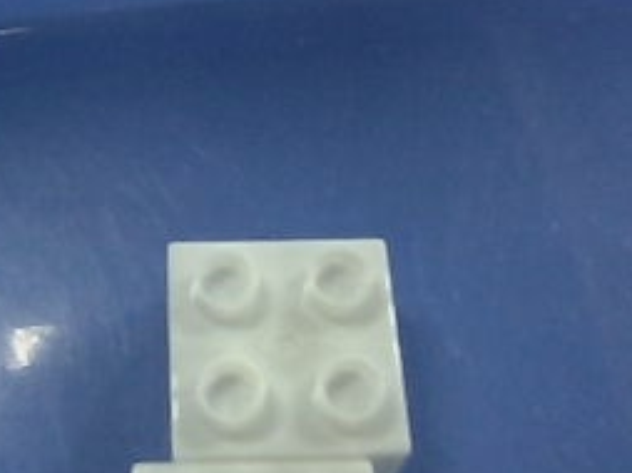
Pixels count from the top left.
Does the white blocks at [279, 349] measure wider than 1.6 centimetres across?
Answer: Yes
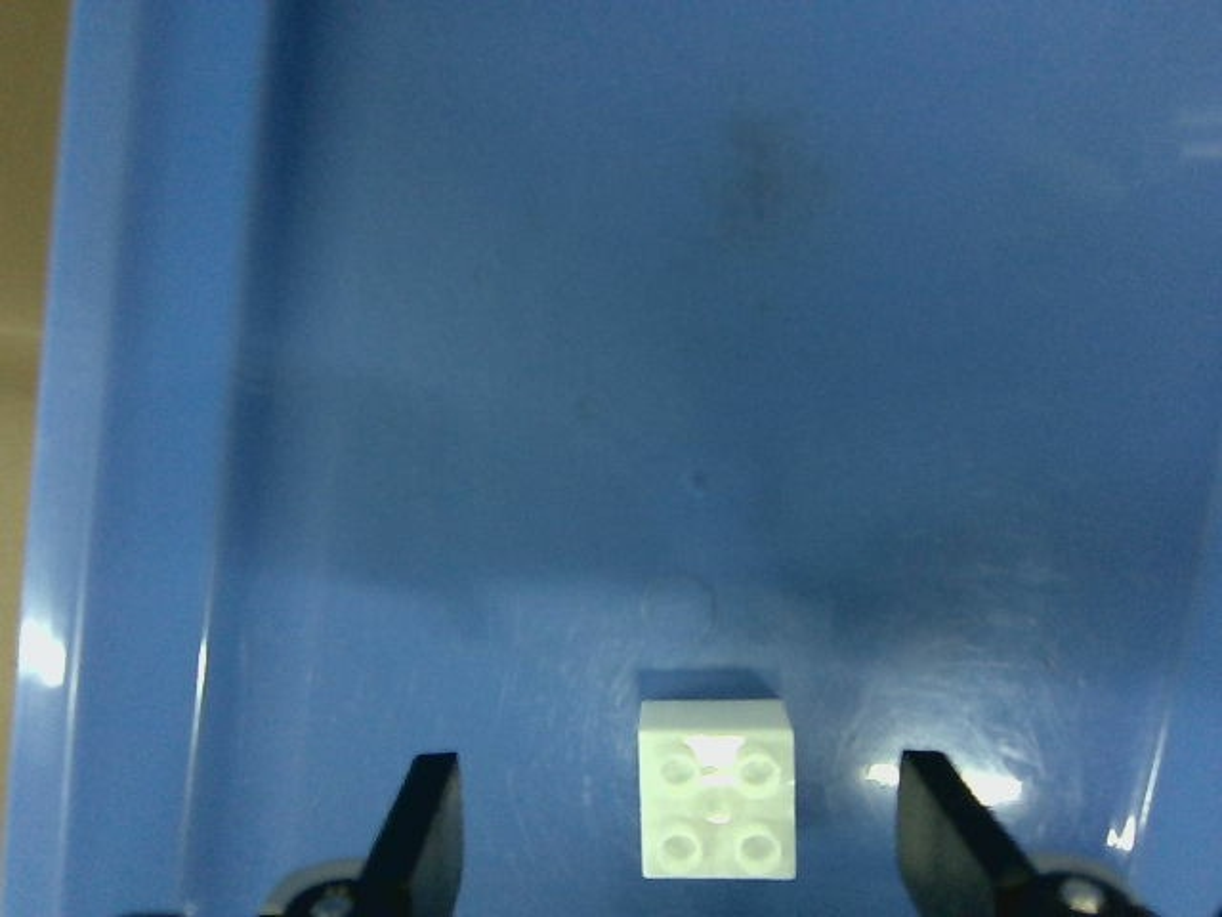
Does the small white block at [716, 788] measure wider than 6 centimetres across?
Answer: No
